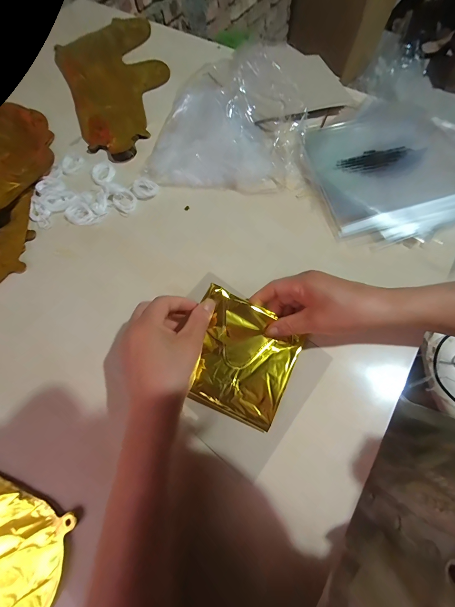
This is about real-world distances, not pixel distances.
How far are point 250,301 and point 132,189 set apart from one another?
10.69 inches

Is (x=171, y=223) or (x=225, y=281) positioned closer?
(x=225, y=281)

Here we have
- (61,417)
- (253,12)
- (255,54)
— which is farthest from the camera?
(253,12)

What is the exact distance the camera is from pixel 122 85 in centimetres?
52.6

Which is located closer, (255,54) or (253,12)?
(255,54)

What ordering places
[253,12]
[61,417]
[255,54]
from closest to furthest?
1. [61,417]
2. [255,54]
3. [253,12]

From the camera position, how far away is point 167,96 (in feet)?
1.644

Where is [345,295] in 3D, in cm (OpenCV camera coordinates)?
(11.6, -0.8, 26.1)

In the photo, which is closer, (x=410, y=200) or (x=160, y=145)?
(x=410, y=200)

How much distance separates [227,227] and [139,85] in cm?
38.9

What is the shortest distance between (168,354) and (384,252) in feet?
1.063

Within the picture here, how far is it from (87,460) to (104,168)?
16.72 inches

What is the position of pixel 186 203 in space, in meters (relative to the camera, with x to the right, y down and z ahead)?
(-0.064, -0.155, 0.413)

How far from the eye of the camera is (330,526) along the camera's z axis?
258mm

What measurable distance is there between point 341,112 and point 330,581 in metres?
0.656

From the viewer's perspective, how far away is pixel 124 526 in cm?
20.0

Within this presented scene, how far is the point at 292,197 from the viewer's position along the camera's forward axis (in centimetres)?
41.2

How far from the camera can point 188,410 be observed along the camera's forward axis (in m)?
0.300

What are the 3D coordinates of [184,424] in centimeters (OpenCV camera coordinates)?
(-4.7, 13.3, 29.3)

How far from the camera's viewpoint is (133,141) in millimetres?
464

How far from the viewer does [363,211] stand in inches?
15.04

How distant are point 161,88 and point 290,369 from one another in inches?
22.50

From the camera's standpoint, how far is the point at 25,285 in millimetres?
368
